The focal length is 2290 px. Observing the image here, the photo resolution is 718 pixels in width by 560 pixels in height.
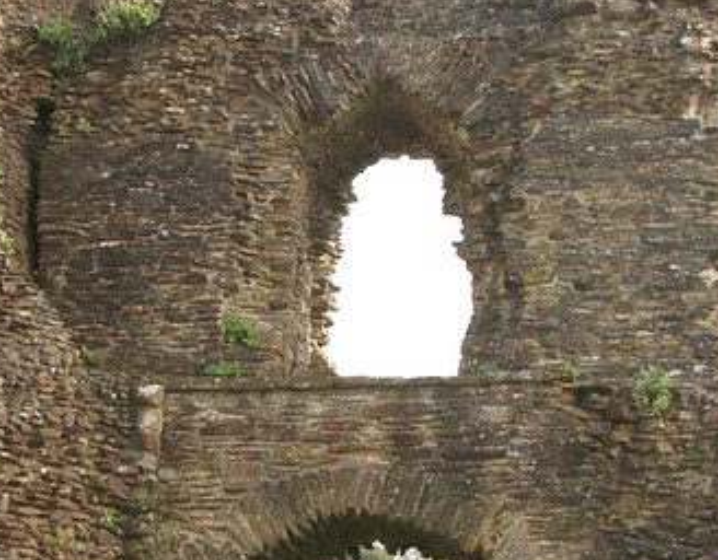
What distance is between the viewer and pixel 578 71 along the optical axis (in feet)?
67.4

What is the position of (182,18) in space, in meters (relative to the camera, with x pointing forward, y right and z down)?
(21.15, -1.61, -2.39)

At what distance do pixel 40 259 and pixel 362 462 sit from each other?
3663mm

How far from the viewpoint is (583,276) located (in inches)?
784

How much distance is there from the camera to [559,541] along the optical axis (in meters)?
19.0

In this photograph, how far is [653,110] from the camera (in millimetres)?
20383

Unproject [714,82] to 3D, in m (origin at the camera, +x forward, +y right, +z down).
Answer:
(20.39, 3.14, -1.74)

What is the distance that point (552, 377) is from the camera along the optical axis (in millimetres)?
19461

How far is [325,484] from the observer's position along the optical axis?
19380 mm

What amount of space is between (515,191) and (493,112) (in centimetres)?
88

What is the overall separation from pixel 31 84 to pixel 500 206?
4.45 meters

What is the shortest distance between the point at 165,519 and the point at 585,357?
12.7ft

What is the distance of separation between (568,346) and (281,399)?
2.51 metres

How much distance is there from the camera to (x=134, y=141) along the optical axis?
68.4 ft

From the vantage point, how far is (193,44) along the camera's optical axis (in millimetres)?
21040

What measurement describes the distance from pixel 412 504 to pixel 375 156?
421cm

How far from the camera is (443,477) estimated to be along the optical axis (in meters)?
19.3

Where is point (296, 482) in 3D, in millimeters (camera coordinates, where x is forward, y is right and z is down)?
(19443, -532, 1724)
